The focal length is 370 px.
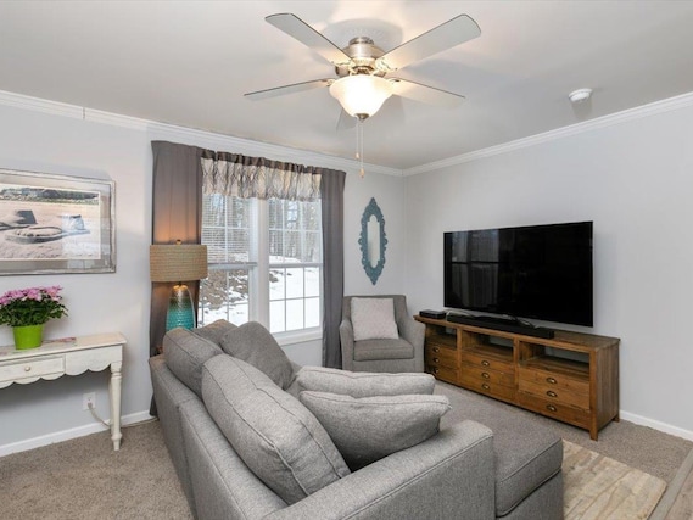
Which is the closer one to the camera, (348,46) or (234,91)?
(348,46)

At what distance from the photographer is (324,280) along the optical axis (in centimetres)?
394

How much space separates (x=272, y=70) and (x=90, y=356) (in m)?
2.15

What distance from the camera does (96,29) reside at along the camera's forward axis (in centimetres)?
183

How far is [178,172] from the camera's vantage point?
10.2 feet

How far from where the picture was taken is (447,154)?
3.91 meters

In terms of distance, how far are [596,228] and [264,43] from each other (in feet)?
9.22

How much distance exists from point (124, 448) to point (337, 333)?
2.03 m

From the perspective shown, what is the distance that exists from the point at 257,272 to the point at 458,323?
201 cm

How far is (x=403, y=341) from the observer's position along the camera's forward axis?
3649 mm

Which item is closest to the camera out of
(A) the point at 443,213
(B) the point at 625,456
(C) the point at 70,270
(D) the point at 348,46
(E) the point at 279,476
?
(E) the point at 279,476

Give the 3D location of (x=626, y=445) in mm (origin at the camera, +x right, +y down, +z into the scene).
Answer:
(1917, 1265, 2417)

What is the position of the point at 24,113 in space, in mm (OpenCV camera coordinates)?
(-2202, -1004, 2637)

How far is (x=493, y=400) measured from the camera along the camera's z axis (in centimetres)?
323

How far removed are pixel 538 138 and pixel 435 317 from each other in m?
1.96

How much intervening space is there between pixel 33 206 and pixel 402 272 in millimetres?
3587

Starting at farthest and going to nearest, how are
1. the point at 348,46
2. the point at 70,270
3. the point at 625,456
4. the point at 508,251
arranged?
the point at 508,251 → the point at 70,270 → the point at 625,456 → the point at 348,46

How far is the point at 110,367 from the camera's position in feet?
8.61

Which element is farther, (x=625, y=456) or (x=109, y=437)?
(x=109, y=437)

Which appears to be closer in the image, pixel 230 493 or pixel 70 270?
pixel 230 493

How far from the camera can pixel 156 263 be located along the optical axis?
2770 mm

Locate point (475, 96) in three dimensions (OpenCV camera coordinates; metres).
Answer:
(0.89, -1.12, 2.49)

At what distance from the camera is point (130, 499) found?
207 cm
